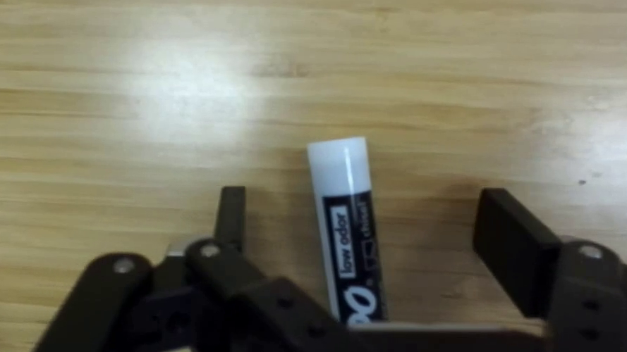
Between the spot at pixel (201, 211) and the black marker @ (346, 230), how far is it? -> ~0.052 meters.
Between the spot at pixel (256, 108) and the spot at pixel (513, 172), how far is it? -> ~0.087 meters.
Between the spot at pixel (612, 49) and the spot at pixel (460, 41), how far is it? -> ~0.047 meters.
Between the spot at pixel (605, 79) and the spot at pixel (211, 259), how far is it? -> ~0.138 meters.
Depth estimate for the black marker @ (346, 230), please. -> ~0.155 meters.
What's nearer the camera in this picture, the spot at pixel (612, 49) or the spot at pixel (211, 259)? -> The spot at pixel (211, 259).
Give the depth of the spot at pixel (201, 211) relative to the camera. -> ~0.175 meters.
